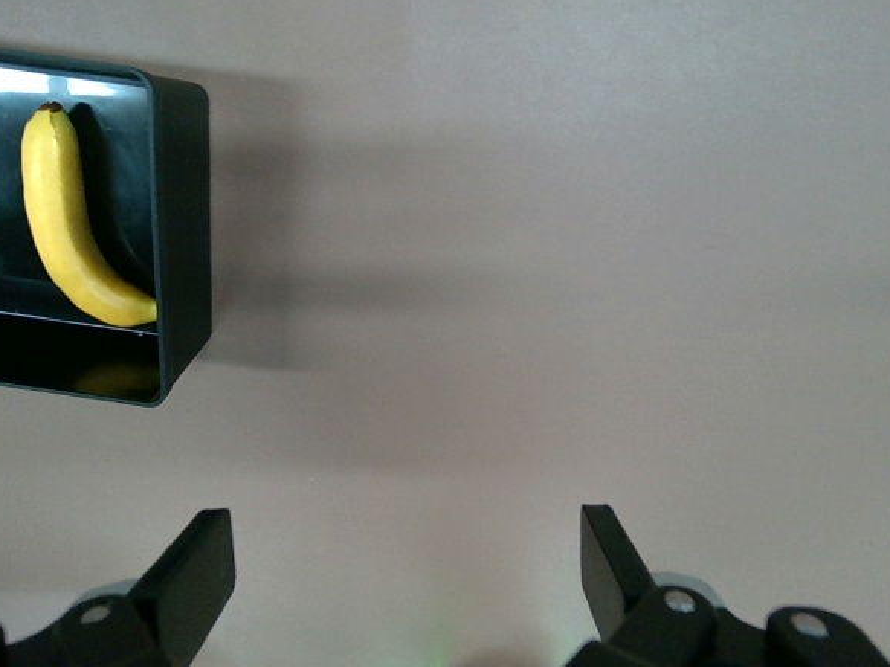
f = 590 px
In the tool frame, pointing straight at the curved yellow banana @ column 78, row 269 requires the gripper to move up.
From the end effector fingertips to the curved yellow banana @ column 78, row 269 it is 43.2cm.
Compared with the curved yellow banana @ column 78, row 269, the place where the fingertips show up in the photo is lower.
